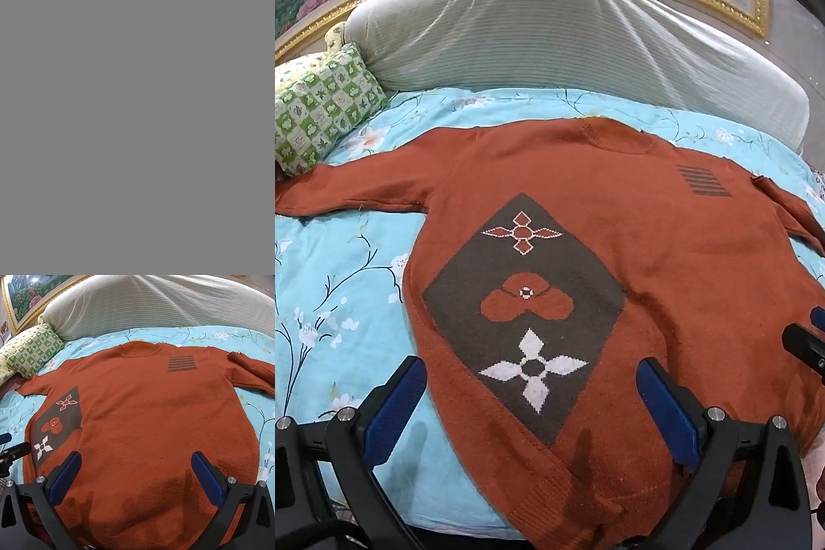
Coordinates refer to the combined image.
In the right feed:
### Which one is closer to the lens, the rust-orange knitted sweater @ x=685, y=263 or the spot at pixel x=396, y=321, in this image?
The spot at pixel x=396, y=321

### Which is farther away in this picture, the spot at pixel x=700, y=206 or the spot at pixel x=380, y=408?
The spot at pixel x=700, y=206

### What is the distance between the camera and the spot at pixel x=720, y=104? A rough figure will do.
56 cm

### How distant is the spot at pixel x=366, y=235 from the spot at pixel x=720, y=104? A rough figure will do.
96 cm

